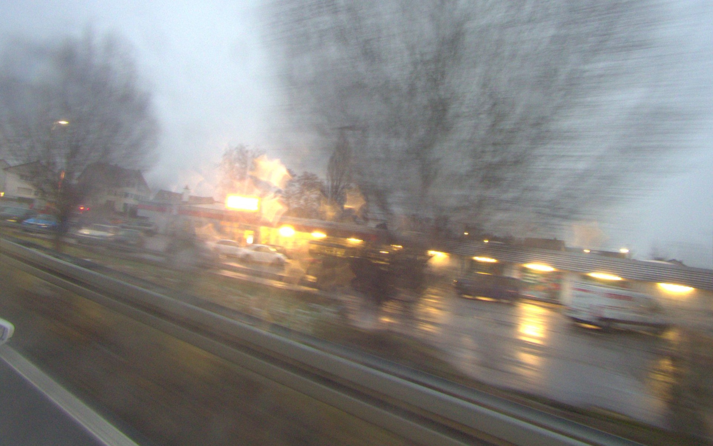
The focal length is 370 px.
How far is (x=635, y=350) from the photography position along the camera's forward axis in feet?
22.3

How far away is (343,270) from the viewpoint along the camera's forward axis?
8651mm

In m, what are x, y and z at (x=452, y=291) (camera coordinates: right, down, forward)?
(1.45, 0.86, 5.60)

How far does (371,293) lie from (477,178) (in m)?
5.35

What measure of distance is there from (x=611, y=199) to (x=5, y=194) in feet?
54.3

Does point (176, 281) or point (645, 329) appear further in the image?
point (176, 281)

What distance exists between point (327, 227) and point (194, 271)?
1347 centimetres

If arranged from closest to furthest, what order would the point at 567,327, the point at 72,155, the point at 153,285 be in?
the point at 72,155
the point at 153,285
the point at 567,327

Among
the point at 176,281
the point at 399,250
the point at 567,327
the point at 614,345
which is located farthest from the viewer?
the point at 567,327

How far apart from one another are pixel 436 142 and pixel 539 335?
14725mm

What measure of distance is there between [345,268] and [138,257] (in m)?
18.1

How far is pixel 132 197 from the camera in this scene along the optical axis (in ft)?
43.3

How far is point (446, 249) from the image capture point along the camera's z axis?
550cm

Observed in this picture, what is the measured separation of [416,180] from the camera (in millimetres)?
5645

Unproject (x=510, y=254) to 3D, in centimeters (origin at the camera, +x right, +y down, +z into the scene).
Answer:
(220, 29, 529)

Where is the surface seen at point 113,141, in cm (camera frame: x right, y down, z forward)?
(-784, -280, 1172)

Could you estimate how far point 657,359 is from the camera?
6627mm

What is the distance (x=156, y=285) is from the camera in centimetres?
1570

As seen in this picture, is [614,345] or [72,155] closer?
[614,345]

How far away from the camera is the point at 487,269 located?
5294 mm

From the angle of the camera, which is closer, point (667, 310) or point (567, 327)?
point (667, 310)

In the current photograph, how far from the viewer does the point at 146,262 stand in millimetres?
21464

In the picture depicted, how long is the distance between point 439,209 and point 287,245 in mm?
43807
